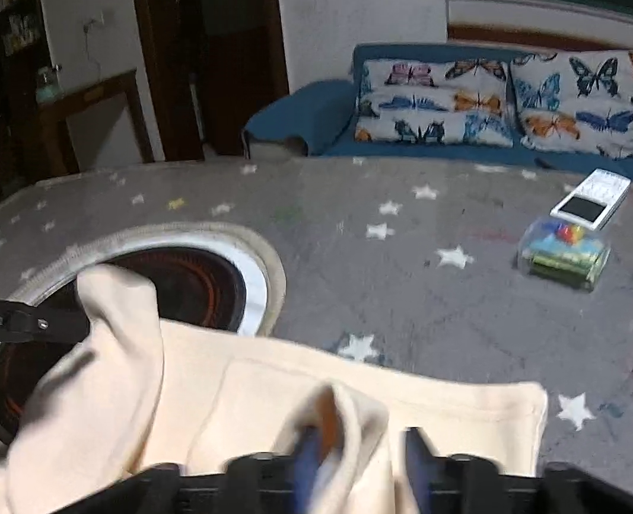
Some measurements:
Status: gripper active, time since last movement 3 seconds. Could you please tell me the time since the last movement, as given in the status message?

3 seconds.

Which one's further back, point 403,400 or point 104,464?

Point 403,400.

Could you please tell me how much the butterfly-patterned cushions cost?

I'm sorry, but I can't tell their price from the photo.

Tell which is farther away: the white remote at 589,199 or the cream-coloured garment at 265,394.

The white remote.

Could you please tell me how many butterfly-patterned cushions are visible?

There are two butterfly-patterned cushions visible.

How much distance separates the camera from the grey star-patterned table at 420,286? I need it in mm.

Approximately 300 mm.

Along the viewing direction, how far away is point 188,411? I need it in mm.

Approximately 198 mm.

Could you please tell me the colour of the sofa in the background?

It is blue.

